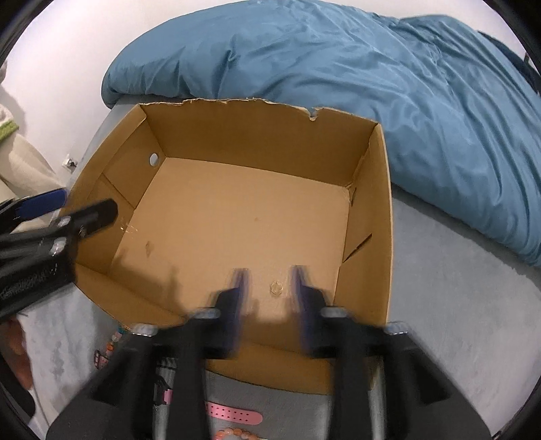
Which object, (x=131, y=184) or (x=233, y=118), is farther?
(x=131, y=184)

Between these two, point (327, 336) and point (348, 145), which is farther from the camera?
point (348, 145)

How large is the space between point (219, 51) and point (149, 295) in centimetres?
37.2

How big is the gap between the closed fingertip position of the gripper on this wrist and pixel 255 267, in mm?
99

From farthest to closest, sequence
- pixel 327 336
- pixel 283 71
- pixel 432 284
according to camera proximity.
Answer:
pixel 283 71 > pixel 432 284 > pixel 327 336

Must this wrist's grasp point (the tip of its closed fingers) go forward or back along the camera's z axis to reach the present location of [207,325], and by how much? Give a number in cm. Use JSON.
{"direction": "back", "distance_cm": 5.9}

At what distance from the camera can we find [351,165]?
22.5cm

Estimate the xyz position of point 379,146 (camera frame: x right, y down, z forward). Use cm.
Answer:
(9.8, -6.7, 15.6)

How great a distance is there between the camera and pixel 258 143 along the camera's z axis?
9.45 inches

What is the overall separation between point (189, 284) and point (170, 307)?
3.8cm

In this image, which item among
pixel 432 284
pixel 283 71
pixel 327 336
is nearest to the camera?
pixel 327 336

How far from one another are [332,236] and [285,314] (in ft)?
0.345

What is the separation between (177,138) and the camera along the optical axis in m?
0.261

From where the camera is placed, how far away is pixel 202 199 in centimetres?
26.8

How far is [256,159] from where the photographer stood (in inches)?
10.48

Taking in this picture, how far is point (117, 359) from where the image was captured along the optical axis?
45mm

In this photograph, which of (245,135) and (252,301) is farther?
(245,135)

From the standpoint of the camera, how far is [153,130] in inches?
9.90

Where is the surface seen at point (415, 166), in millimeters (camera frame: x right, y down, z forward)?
(179, -68, 200)

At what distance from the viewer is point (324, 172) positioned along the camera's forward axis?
0.826 ft

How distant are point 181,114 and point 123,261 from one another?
209 mm

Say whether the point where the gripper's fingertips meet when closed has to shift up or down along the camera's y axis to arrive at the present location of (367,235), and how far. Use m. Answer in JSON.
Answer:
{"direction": "up", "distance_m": 0.026}

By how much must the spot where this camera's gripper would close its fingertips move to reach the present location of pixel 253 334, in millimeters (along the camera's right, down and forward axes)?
(-17, 80, 66)

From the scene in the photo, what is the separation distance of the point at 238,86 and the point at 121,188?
8.82 inches

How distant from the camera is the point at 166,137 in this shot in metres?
0.263

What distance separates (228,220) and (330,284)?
0.465 feet

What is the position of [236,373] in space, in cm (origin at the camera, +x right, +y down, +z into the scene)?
(-1.7, 8.1, 9.0)
